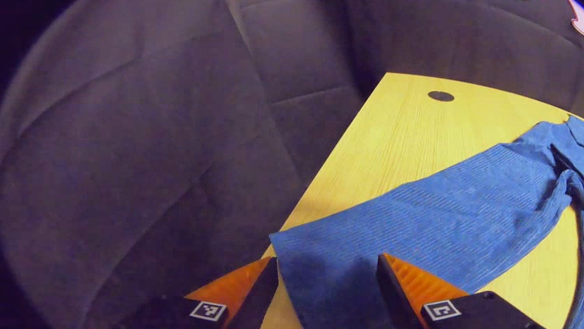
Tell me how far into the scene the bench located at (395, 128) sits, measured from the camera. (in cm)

About 28.5 centimeters.

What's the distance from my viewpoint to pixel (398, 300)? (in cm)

About 7.7 centimeters.

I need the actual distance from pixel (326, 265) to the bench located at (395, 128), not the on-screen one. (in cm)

About 22.9 centimeters.

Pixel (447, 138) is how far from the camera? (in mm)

About 244 millimeters.

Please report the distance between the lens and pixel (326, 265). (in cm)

About 15.3 centimeters.

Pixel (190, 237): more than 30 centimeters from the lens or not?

Yes.

